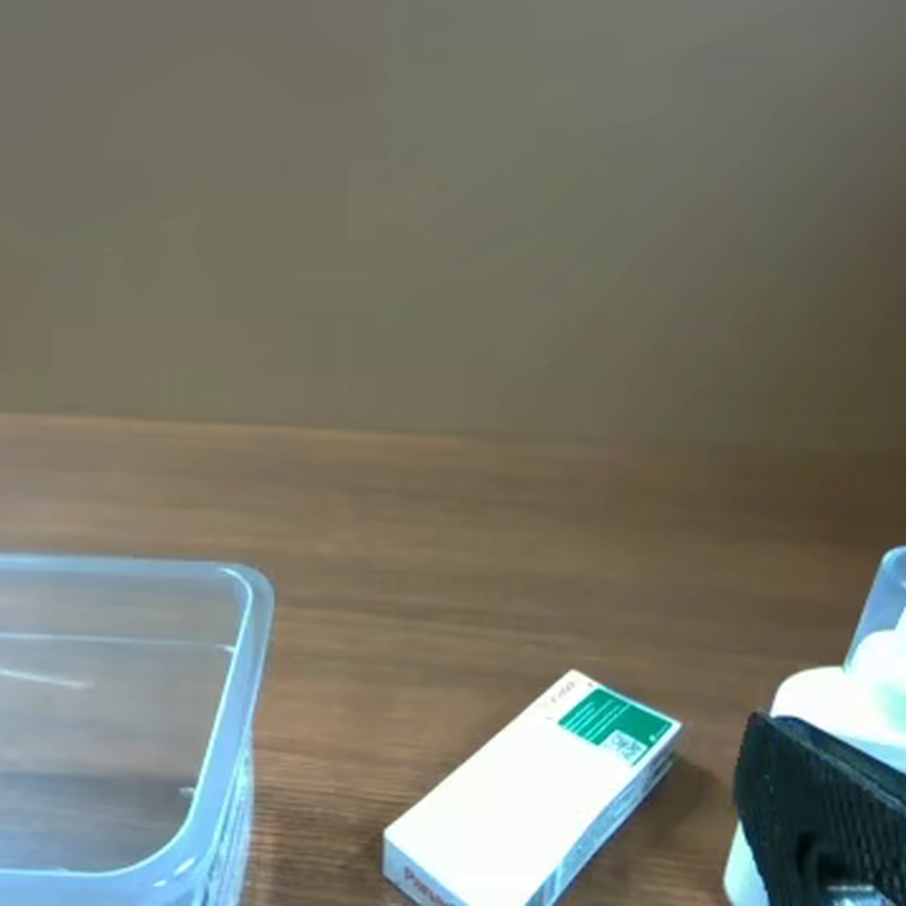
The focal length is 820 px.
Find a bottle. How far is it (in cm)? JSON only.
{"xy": [892, 703], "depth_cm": 22.3}
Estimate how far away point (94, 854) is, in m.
0.296
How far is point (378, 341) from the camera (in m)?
0.614
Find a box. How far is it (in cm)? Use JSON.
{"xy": [502, 834], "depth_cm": 27.6}
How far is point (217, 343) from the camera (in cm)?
63.0
